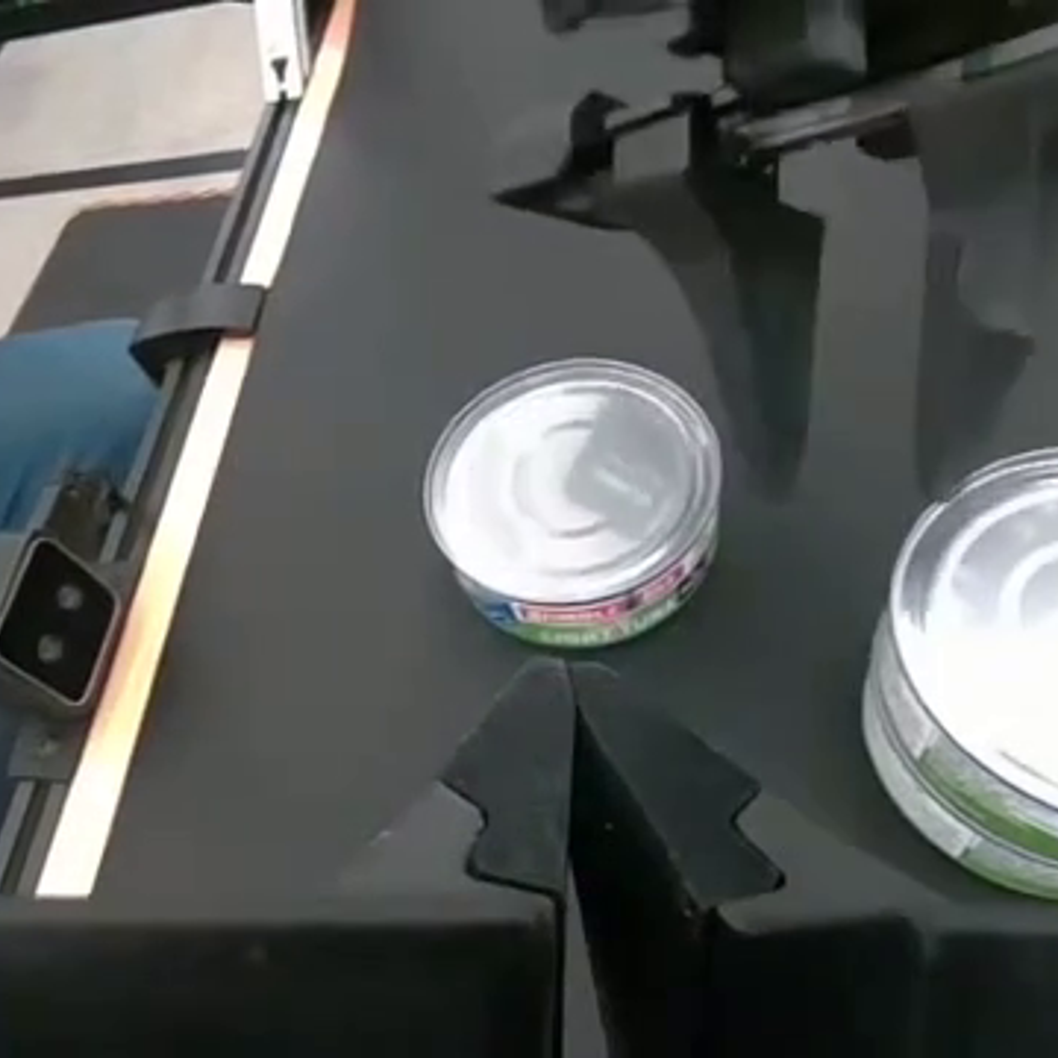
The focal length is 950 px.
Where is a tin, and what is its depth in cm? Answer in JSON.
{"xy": [574, 465], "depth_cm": 27.9}
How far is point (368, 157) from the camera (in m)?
0.436
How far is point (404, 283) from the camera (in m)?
0.385
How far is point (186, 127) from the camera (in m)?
2.054
